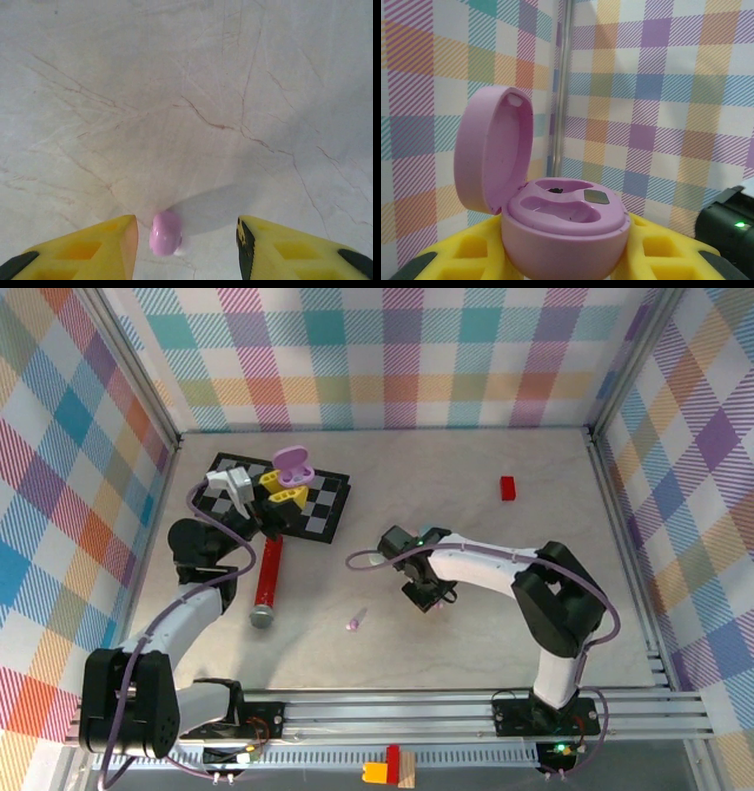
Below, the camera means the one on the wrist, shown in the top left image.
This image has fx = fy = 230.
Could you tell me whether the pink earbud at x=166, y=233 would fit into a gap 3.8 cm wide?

Yes.

